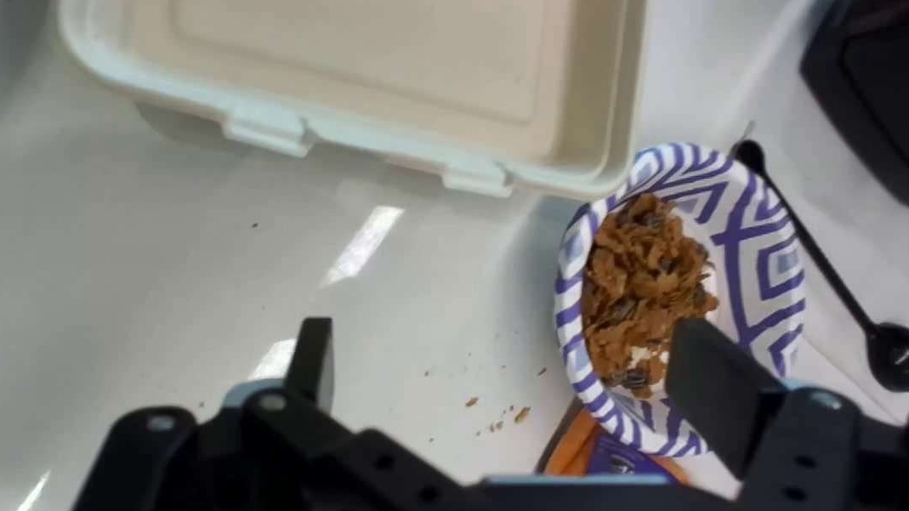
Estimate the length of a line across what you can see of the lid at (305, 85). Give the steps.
True size ≈ 21.4 cm
Endpoints: (114, 85), (638, 85)
Size in the image = 638 − 114 = 524 px
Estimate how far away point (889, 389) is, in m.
0.405
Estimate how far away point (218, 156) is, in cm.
25.6
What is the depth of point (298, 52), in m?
0.265
